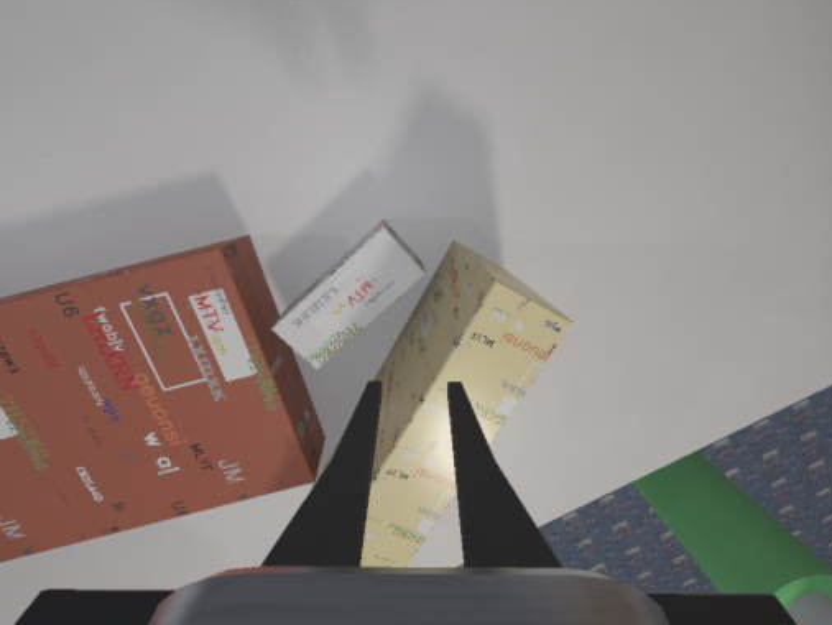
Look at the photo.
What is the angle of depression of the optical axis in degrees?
approx. 71°

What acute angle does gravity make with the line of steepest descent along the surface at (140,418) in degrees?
approx. 90°

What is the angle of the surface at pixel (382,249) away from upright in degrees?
approx. 90°

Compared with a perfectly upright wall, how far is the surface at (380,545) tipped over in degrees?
approx. 90°

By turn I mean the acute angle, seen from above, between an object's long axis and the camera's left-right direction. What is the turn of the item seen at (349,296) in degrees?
approx. 41°

